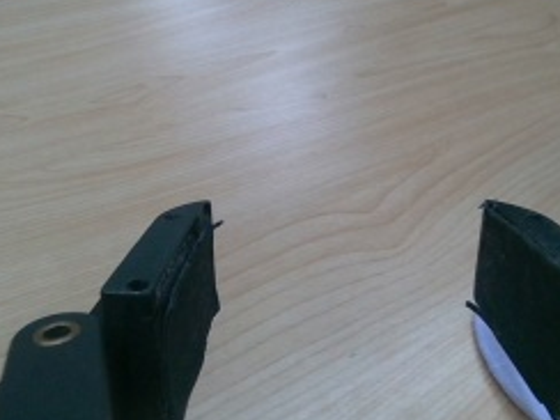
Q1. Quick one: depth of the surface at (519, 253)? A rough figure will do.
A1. 3 inches

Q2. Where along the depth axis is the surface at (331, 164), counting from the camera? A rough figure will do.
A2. 11 inches

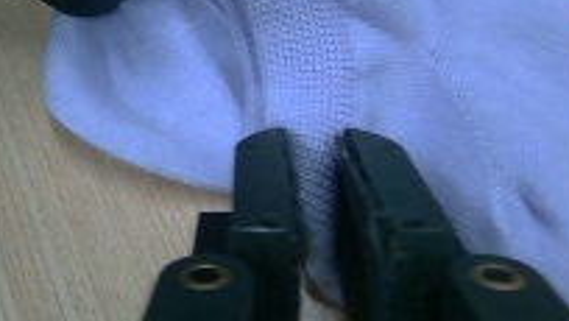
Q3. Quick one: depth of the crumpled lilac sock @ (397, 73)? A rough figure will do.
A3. 4 inches

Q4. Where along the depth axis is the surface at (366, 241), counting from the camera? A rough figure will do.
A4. 3 inches

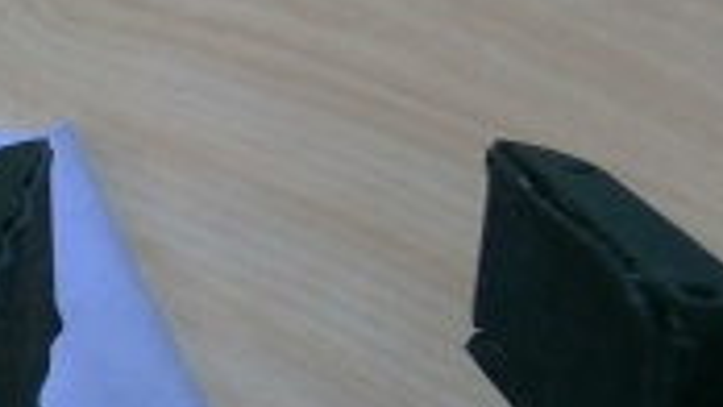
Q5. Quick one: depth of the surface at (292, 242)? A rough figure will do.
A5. 8 inches

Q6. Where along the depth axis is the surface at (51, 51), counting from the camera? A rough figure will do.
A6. 9 inches

